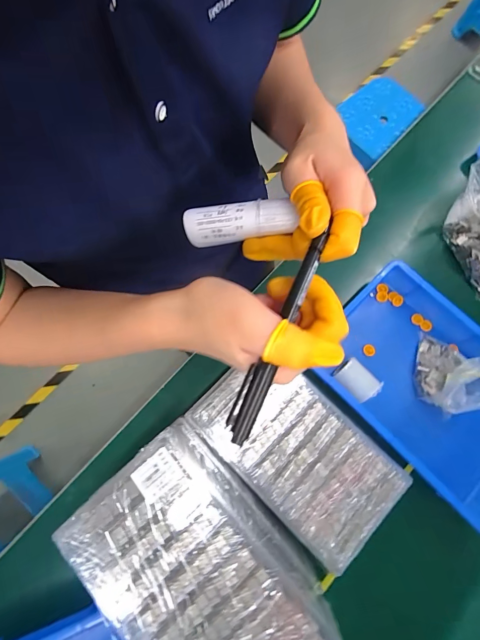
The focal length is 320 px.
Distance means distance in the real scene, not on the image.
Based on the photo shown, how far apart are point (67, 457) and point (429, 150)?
1452 mm

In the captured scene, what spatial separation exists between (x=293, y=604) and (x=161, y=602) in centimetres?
14.1

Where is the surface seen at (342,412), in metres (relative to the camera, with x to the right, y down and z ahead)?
(0.153, 0.138, 0.482)

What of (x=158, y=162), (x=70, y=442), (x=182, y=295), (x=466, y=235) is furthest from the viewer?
(x=70, y=442)

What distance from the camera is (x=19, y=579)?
50.8 centimetres

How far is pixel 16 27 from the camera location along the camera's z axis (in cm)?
14.0

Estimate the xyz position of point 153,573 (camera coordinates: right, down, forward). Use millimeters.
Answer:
(-94, 274, 349)

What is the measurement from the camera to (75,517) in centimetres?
36.6

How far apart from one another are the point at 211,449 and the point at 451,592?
1.379 feet

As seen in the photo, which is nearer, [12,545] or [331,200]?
[331,200]

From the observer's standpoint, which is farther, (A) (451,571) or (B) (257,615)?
(A) (451,571)

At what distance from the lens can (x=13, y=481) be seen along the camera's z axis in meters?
1.061

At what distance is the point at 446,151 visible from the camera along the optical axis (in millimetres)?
759

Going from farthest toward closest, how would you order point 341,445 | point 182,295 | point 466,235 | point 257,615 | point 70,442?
point 70,442 → point 466,235 → point 341,445 → point 257,615 → point 182,295

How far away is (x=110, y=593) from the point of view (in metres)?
0.346

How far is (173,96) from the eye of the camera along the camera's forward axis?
8.05 inches

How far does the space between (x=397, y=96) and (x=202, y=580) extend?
55.27 inches

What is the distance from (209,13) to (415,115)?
1174mm

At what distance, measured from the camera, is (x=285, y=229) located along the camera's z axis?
8.66 inches

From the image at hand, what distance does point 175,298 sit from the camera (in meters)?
0.199

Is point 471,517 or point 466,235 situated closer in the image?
point 471,517

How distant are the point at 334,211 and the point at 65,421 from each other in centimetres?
132.9

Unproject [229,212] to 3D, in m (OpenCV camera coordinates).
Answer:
(-0.008, -0.078, 0.235)
